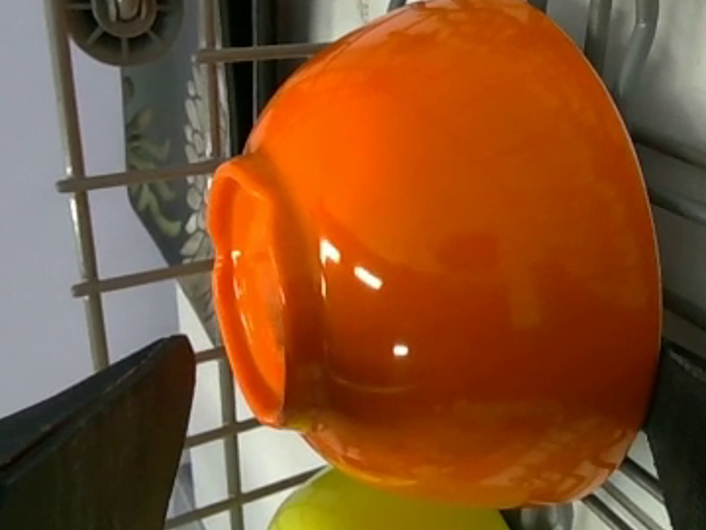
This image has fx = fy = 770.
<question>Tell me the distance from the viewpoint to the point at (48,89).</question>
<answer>534 mm</answer>
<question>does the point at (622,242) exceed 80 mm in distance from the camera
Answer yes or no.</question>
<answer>Yes</answer>
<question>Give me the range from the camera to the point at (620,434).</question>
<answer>131 mm</answer>
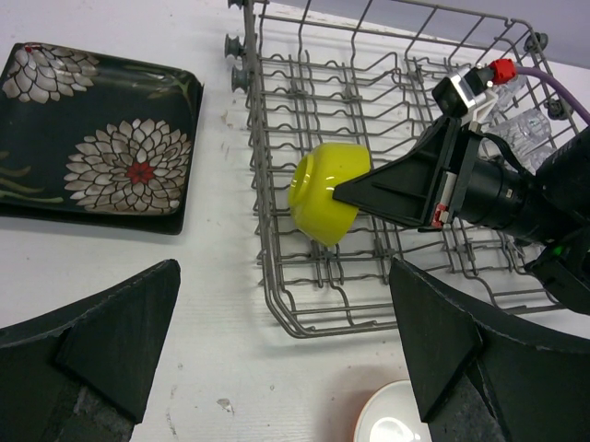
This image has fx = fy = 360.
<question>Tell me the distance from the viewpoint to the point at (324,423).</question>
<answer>362 mm</answer>
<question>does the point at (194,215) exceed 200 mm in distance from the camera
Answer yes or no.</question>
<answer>Yes</answer>
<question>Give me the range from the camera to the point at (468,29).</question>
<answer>649 mm</answer>
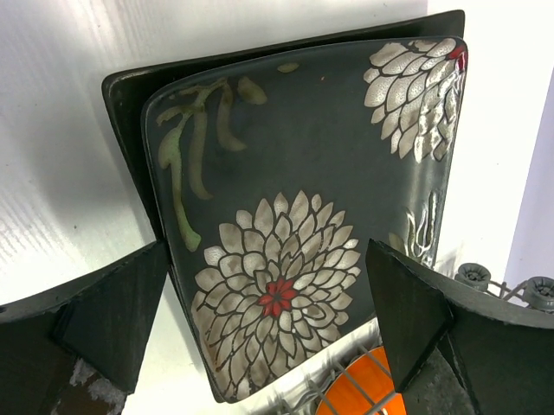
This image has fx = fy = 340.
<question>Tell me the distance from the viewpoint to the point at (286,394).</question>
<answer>298 mm</answer>
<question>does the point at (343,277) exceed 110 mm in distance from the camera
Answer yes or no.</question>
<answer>Yes</answer>
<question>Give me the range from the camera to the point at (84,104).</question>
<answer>141 mm</answer>
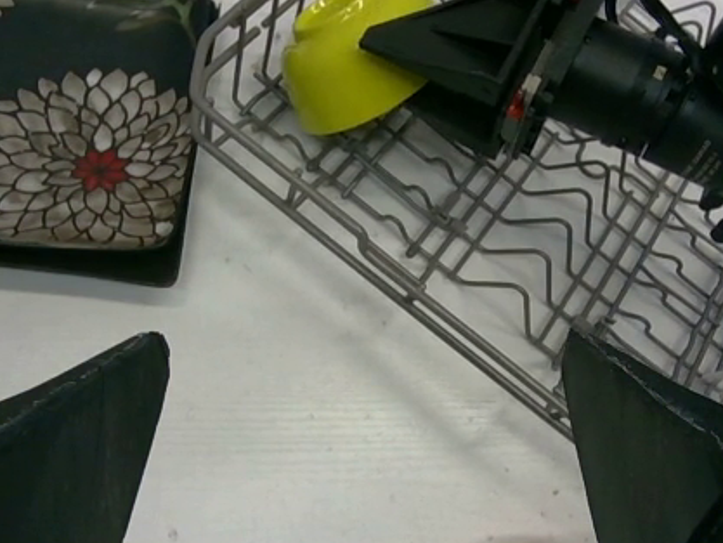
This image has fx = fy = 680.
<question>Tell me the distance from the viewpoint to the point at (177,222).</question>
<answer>377 mm</answer>
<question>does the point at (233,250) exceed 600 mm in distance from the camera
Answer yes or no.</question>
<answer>No</answer>
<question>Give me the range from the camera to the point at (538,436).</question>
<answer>413 mm</answer>
